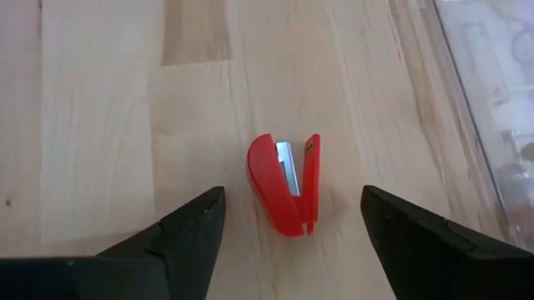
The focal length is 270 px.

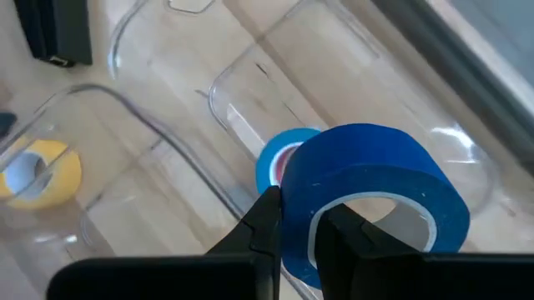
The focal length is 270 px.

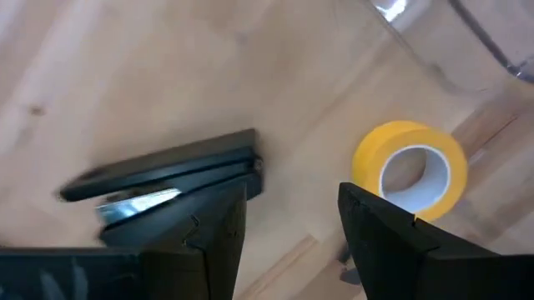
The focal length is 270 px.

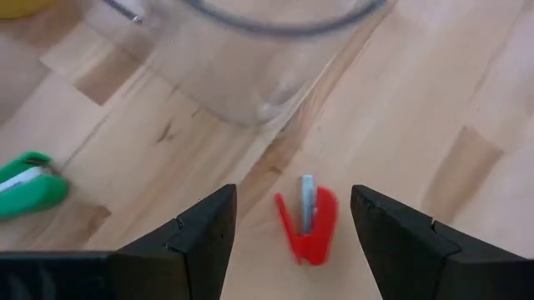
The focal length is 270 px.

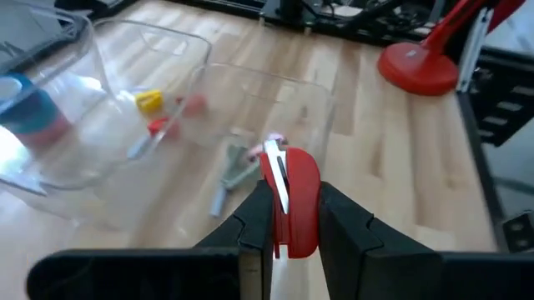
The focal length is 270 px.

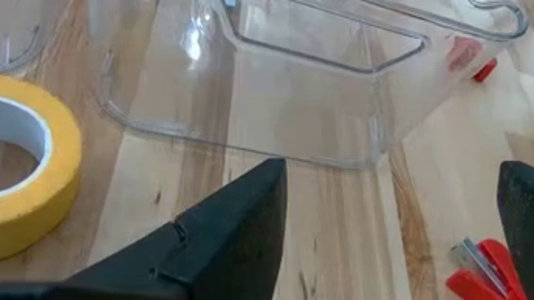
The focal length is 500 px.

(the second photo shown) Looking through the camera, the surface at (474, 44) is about 0.207 metres away.
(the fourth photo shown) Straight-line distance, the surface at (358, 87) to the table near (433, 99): 0.068 metres.
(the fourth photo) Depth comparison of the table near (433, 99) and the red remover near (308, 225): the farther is the table.
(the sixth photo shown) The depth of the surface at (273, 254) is 0.096 metres.
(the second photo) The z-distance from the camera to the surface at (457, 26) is 0.209 metres.
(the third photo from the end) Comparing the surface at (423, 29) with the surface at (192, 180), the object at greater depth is the surface at (423, 29).
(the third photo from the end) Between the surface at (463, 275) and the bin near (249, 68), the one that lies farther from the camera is the bin near (249, 68).
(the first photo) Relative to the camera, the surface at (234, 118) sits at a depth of 0.108 metres.
